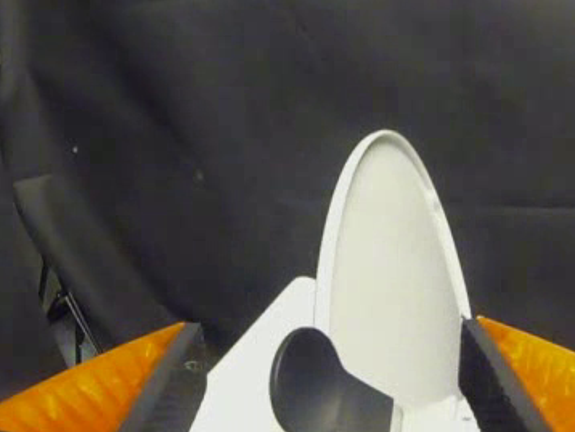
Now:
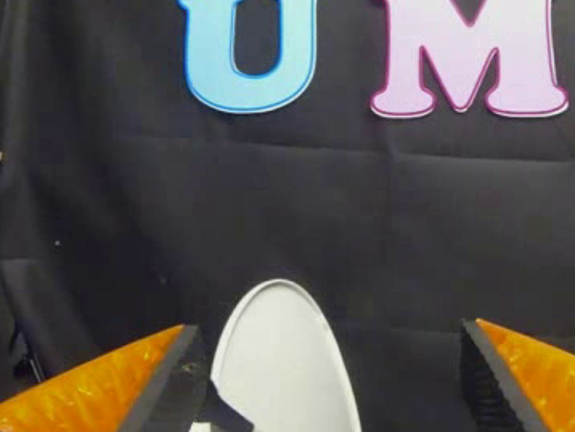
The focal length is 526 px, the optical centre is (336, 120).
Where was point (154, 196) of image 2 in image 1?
[182, 74]
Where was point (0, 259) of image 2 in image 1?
[13, 181]
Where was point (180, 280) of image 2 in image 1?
[221, 174]
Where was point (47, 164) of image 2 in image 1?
[51, 57]
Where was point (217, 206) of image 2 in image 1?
[260, 74]
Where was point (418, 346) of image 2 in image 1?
[522, 227]
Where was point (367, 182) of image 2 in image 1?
[444, 24]
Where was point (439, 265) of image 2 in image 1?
[542, 124]
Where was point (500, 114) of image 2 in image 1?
out of view
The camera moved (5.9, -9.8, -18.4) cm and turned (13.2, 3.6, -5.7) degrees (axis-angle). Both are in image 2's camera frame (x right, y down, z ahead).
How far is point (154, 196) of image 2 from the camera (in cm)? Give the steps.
In image 1: (182, 74)
Lens distortion: too large to triangulate
Estimated depth ≈ 101.6 cm
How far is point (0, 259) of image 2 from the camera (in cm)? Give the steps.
In image 1: (13, 181)
Lens distortion: too large to triangulate
Estimated depth ≈ 101.6 cm
